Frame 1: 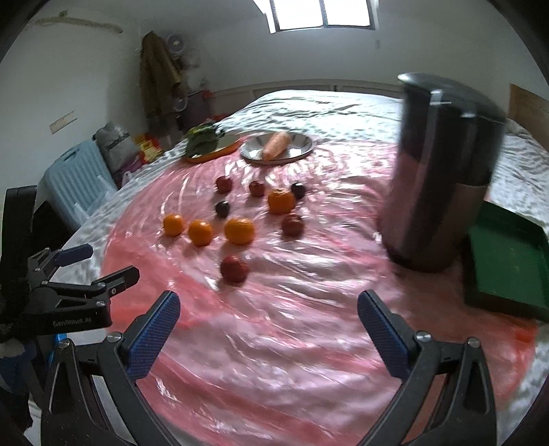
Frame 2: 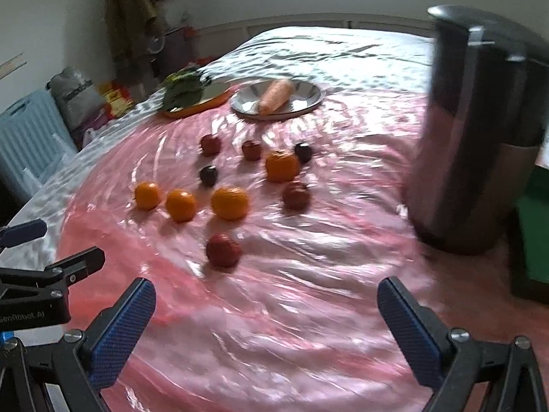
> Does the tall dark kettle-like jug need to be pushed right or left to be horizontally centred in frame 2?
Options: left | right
left
